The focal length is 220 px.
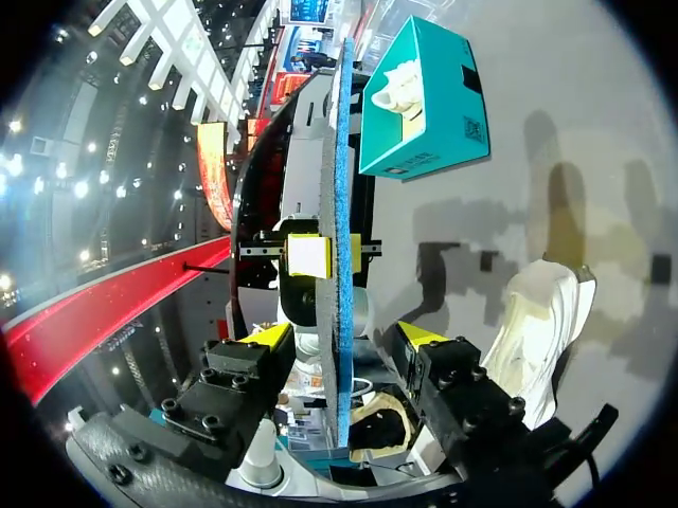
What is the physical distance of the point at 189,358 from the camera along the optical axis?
5.437m

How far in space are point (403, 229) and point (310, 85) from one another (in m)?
2.686

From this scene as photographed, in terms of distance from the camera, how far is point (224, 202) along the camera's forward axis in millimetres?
5532

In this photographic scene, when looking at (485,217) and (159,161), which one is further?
(159,161)

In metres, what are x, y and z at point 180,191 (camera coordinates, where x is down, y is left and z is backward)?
(-1.459, 4.523, -4.921)

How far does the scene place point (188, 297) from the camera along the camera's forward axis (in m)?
5.598

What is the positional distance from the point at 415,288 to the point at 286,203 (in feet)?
7.137

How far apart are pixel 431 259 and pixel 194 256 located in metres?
6.981

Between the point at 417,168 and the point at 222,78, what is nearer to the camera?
the point at 417,168

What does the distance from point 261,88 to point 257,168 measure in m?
5.311

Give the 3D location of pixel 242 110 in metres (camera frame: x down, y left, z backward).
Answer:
(-4.086, 3.119, -5.515)

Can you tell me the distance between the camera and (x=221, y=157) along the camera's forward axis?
205.79 inches

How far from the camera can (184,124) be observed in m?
4.407

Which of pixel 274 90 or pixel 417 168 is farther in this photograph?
pixel 274 90

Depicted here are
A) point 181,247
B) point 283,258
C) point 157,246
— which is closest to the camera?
point 283,258

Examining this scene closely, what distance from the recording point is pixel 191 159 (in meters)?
5.051

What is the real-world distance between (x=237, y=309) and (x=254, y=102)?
6.148 metres

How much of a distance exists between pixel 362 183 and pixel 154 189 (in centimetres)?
513.4

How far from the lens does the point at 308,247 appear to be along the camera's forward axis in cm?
12.3

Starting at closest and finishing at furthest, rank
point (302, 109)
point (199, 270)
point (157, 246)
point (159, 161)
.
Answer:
point (302, 109) < point (159, 161) < point (157, 246) < point (199, 270)

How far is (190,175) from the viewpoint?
5.133 metres

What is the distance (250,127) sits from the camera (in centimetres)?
559.5

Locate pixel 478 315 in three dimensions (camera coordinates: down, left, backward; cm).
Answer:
(12.8, -23.7, -33.0)
